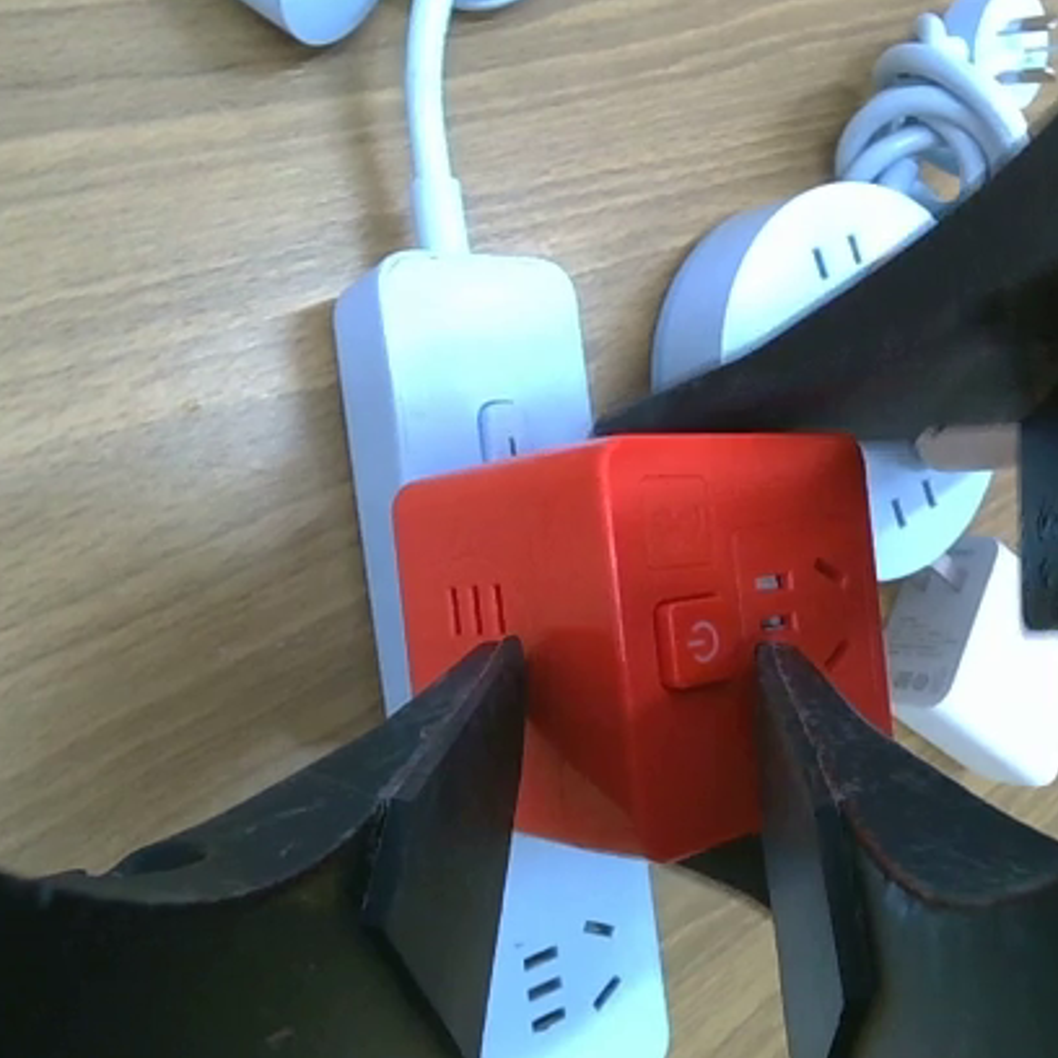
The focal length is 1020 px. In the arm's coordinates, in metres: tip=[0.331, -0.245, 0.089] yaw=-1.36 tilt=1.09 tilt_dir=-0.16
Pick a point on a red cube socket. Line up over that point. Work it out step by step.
Red cube socket: pixel (644, 561)
Spot straight below the gripper: (636, 661)
Error right in the picture ≈ -0.006 m
Error up in the picture ≈ 0.015 m
Picture right, in the arm's axes = (cos(yaw), sin(yaw)) = (cos(-1.36), sin(-1.36)) = (0.209, -0.978)
Picture up, in the arm's axes = (-sin(yaw), cos(yaw)) = (0.978, 0.209)
Move = error right × picture right + error up × picture up = -0.006 × (0.209, -0.978) + 0.015 × (0.978, 0.209) = (0.013, 0.009) m
Goal = tip + move = (0.331, -0.245) + (0.013, 0.009) = (0.344, -0.236) m
Length of the move = √(0.013² + 0.009²) = 0.016 m
Already lined up (within 0.02 m)? 0.016 < 0.02, so yes
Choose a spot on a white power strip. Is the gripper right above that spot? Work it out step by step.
White power strip: pixel (465, 374)
Spot straight below the gripper: (636, 661)
Error right in the picture ≈ -0.006 m
Error up in the picture ≈ 0.053 m
Picture right, in the arm's axes = (cos(yaw), sin(yaw)) = (cos(-1.36), sin(-1.36)) = (0.209, -0.978)
Picture up, in the arm's axes = (-sin(yaw), cos(yaw)) = (0.978, 0.209)
Move = error right × picture right + error up × picture up = -0.006 × (0.209, -0.978) + 0.053 × (0.978, 0.209) = (0.051, 0.017) m
Goal = tip + move = (0.331, -0.245) + (0.051, 0.017) = (0.382, -0.228) m
Length of the move = √(0.051² + 0.017²) = 0.054 m
Lined up (within 0.02 m)? 0.054 ≥ 0.02, so no
